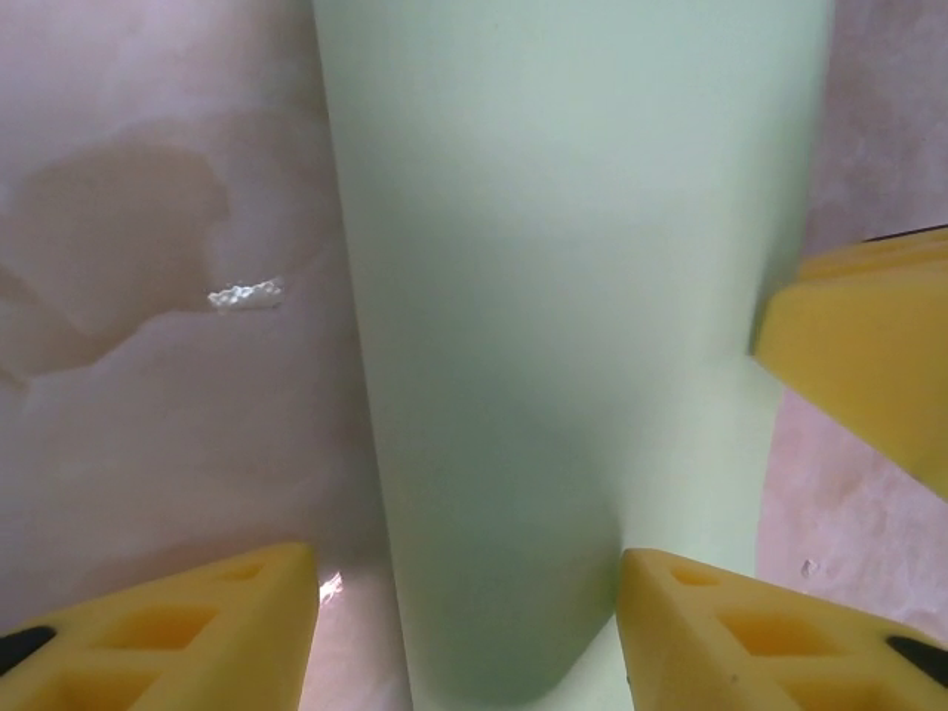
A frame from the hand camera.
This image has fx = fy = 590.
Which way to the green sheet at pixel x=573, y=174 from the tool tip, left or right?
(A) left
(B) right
(B)
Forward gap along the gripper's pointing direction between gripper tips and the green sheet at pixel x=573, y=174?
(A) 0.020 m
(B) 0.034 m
(A)
